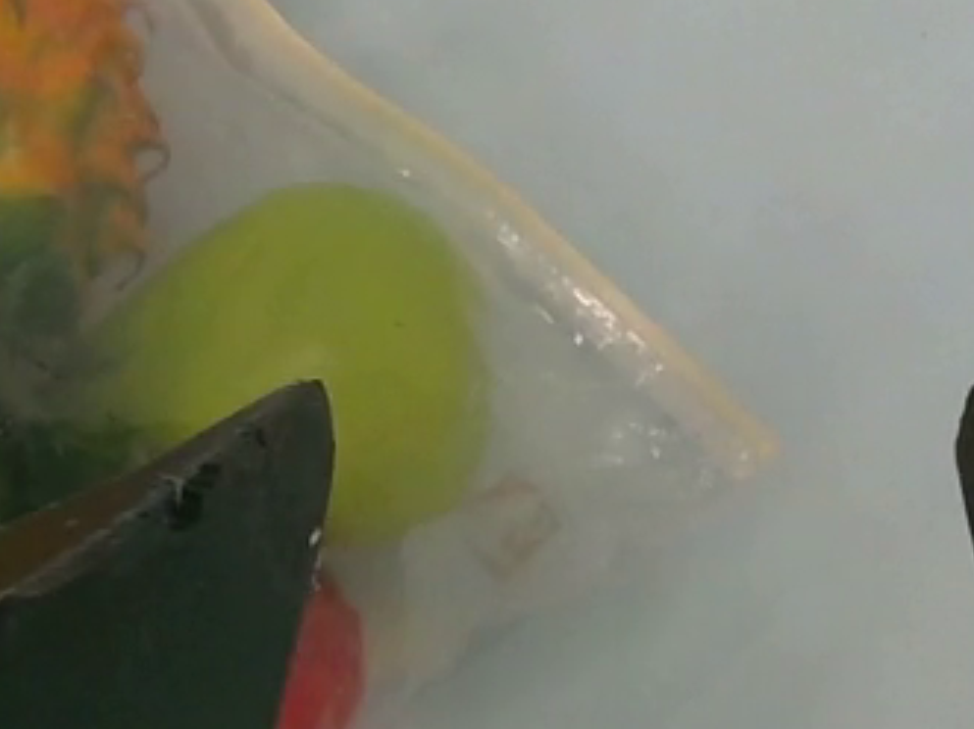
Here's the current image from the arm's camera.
**Question:** Does the end effector have to travel left to line up with the green apple-like fruit? (Y/N)
**Answer:** Y

**Question:** What's the approach distance from the fingertips to the green apple-like fruit?
**Answer:** It's 5.9 centimetres.

